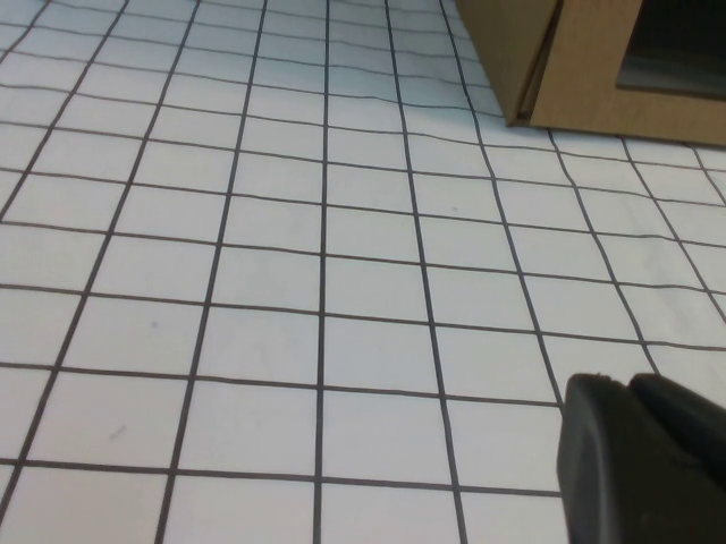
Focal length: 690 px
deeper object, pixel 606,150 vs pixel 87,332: pixel 606,150
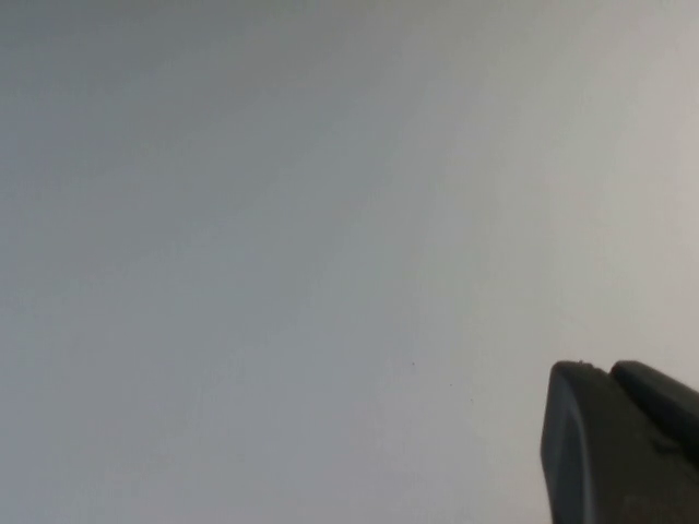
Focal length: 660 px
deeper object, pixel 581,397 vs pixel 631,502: pixel 581,397
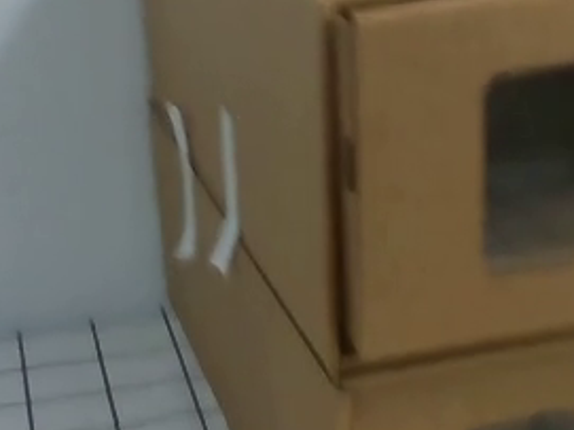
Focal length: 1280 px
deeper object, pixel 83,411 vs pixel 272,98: pixel 83,411
